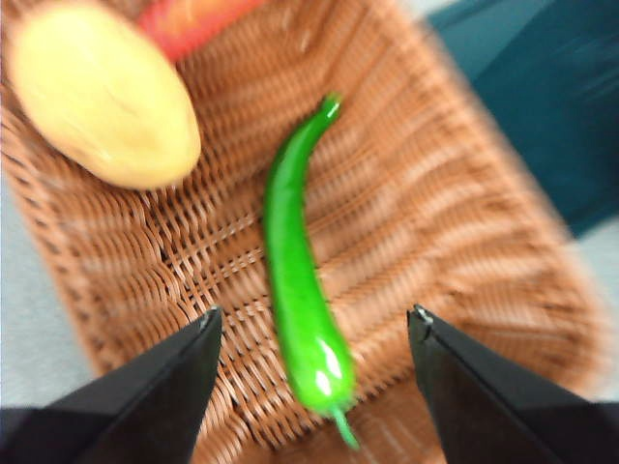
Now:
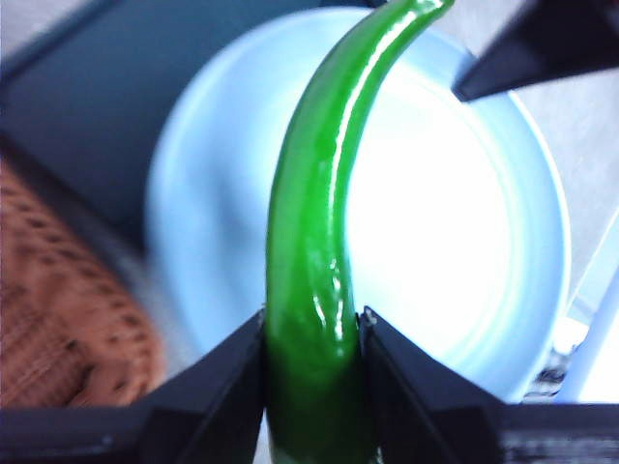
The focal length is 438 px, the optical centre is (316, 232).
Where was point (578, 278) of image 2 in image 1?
out of view
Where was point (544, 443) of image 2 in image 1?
on the gripper
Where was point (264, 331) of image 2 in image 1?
on the gripper
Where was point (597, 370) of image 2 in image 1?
out of view
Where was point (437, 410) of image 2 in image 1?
on the gripper
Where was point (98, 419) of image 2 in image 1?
on the gripper
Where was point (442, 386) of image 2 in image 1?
on the gripper
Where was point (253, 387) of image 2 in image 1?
on the gripper
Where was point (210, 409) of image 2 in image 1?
on the gripper
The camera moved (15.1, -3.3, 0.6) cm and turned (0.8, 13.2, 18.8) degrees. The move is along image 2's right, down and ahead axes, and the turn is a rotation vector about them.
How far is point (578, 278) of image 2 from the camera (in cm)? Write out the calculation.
In image 1: out of view, so can't triangulate
Estimated depth ≈ 32.3 cm
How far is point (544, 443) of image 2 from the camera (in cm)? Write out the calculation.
In image 1: it moves with the camera, so can't triangulate
Estimated depth ≈ 5.2 cm
